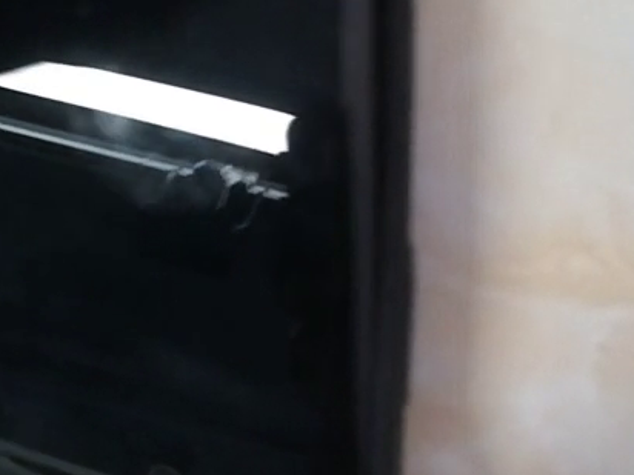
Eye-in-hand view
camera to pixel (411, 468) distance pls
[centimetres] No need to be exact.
Around 9 centimetres.

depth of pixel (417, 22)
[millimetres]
About 73 millimetres.

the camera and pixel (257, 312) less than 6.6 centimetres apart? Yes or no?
No

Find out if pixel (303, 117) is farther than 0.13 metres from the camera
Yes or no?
No

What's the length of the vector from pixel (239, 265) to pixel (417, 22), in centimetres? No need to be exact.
The distance is about 3 centimetres.

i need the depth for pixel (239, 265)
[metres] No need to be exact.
0.08 metres, roughly.

